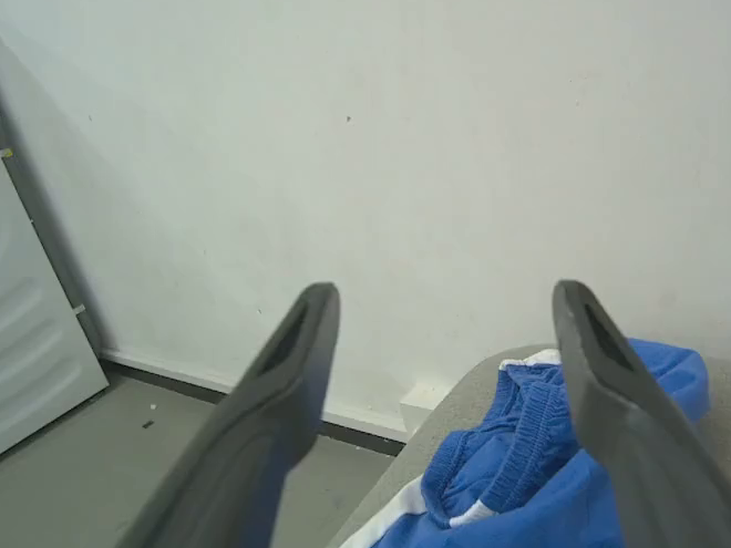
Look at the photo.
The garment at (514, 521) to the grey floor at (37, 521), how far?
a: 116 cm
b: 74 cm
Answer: a
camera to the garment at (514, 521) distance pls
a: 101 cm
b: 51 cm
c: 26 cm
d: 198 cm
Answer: c
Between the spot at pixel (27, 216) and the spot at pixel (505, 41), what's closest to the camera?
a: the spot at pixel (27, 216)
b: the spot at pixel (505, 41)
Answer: b
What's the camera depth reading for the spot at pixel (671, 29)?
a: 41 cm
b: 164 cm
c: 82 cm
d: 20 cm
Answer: a
